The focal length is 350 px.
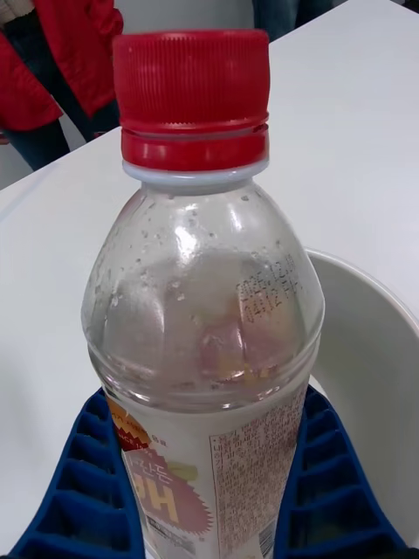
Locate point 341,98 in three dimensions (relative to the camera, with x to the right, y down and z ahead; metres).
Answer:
(0.249, -0.337, 0.622)

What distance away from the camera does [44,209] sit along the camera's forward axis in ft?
2.004

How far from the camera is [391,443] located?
237mm

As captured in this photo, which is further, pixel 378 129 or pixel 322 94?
pixel 322 94

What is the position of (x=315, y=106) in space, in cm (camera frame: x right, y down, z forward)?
(20.1, -32.3, 62.4)

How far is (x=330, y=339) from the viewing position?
308mm

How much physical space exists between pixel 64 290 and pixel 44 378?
134mm

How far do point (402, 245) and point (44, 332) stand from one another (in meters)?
0.527

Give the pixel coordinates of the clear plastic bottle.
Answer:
[206,332]

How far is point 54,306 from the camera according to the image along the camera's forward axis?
0.520 metres

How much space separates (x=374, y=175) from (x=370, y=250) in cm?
13.7

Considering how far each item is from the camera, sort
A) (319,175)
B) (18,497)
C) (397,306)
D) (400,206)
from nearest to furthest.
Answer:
(397,306)
(18,497)
(400,206)
(319,175)

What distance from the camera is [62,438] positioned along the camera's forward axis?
0.431 metres

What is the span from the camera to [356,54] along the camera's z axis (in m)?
0.668

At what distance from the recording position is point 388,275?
459mm

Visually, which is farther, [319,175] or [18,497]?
[319,175]

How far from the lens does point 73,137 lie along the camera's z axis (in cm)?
114.1

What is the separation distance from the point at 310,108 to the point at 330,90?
0.061 meters
